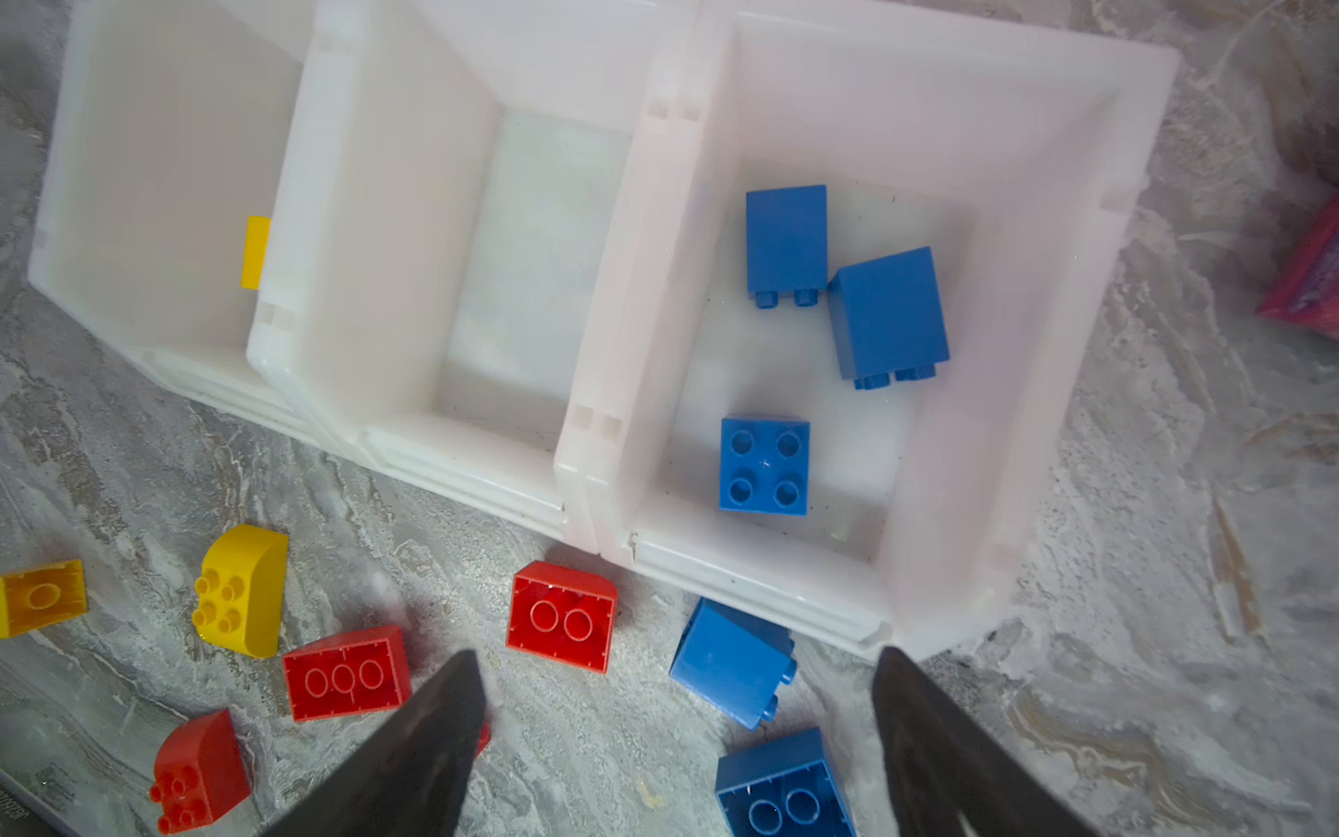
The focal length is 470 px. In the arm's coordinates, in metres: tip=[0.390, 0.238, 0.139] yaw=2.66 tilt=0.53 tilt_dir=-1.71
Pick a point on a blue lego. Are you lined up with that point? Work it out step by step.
Blue lego: pixel (732, 658)
Going straight down, the gripper lands at: (709, 561)
Error right in the image ≈ 0.008 m
Error up in the image ≈ -0.039 m
Image right, in the arm's axes = (cos(yaw), sin(yaw)) = (cos(2.66), sin(2.66)) = (-0.886, 0.463)
Image up, in the arm's axes = (-sin(yaw), cos(yaw)) = (-0.463, -0.886)
Move = error right · image right + error up · image up = 0.008 · (-0.886, 0.463) + (-0.039) · (-0.463, -0.886) = (0.011, 0.038) m
New position = tip + move = (0.390, 0.238) + (0.011, 0.038) = (0.401, 0.276) m
Distance to move = √(0.011² + 0.038²) = 0.040 m
Lined up (within 0.02 m)? 0.040 ≥ 0.02, so no
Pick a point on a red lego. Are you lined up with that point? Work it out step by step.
Red lego: pixel (565, 602)
Going straight down, the gripper lands at: (709, 561)
Error right in the image ≈ -0.067 m
Error up in the image ≈ -0.027 m
Image right, in the arm's axes = (cos(yaw), sin(yaw)) = (cos(2.66), sin(2.66)) = (-0.886, 0.463)
Image up, in the arm's axes = (-sin(yaw), cos(yaw)) = (-0.463, -0.886)
Move = error right · image right + error up · image up = -0.067 · (-0.886, 0.463) + (-0.027) · (-0.463, -0.886) = (0.072, -0.007) m
New position = tip + move = (0.390, 0.238) + (0.072, -0.007) = (0.462, 0.231) m
Distance to move = √(0.072² + (-0.007)²) = 0.072 m
Lined up (within 0.02 m)? 0.072 ≥ 0.02, so no
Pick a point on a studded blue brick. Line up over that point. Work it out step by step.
Studded blue brick: pixel (788, 213)
Going straight down, the gripper lands at: (709, 561)
Error right in the image ≈ 0.030 m
Error up in the image ≈ 0.125 m
Image right, in the arm's axes = (cos(yaw), sin(yaw)) = (cos(2.66), sin(2.66)) = (-0.886, 0.463)
Image up, in the arm's axes = (-sin(yaw), cos(yaw)) = (-0.463, -0.886)
Move = error right · image right + error up · image up = 0.030 · (-0.886, 0.463) + 0.125 · (-0.463, -0.886) = (-0.084, -0.097) m
New position = tip + move = (0.390, 0.238) + (-0.084, -0.097) = (0.306, 0.141) m
Distance to move = √((-0.084)² + (-0.097)²) = 0.128 m
Lined up before the move (within 0.02 m)? 0.128 ≥ 0.02, so no
